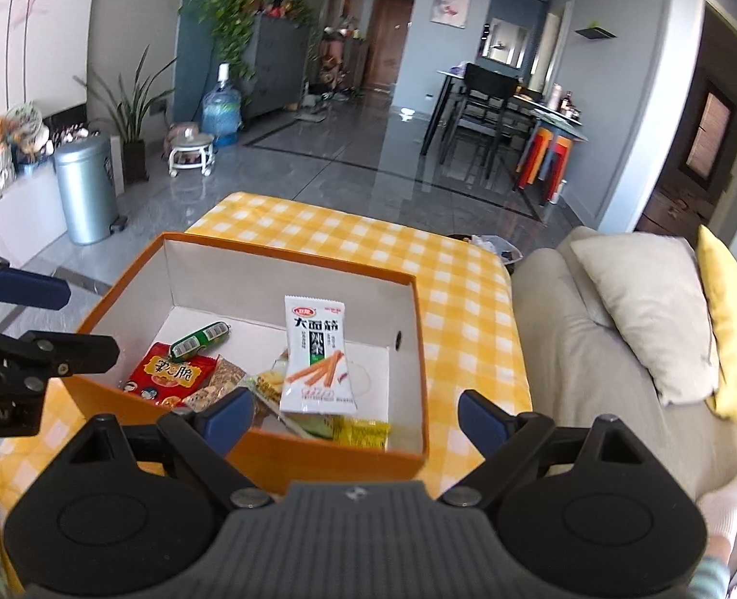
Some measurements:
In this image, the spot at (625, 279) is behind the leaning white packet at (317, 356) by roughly 0.25 m.
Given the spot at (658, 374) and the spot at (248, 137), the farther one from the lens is the spot at (248, 137).
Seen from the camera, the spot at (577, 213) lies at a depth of 2.26 m.
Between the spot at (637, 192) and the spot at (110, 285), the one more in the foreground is the spot at (110, 285).
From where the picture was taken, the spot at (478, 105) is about 2.60 m away.
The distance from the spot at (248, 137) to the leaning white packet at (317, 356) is 2.55 m.
